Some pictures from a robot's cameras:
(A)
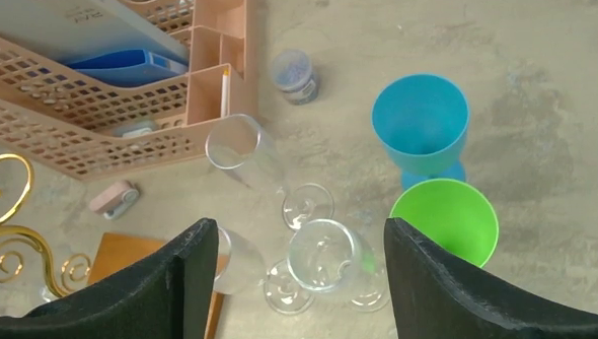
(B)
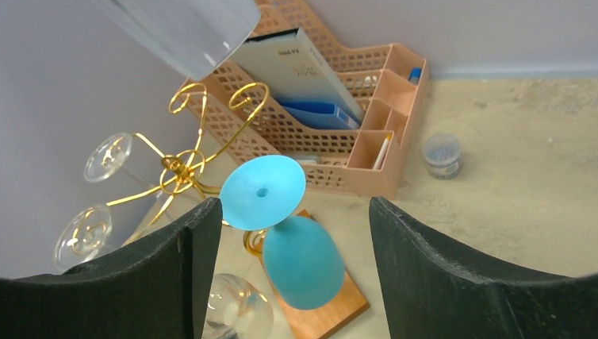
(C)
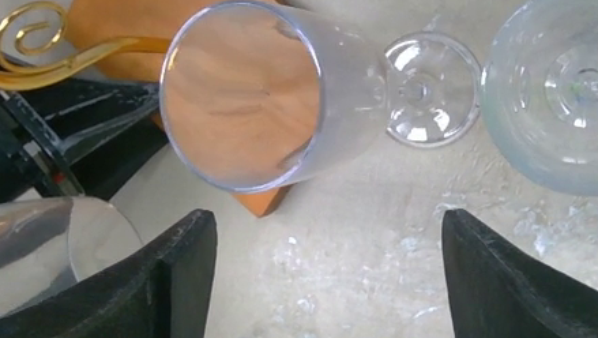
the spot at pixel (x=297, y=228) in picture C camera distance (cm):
40.1
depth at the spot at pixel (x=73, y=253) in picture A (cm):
67.9
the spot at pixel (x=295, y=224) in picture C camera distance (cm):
40.2
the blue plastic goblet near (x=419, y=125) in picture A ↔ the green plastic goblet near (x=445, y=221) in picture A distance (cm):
10.4
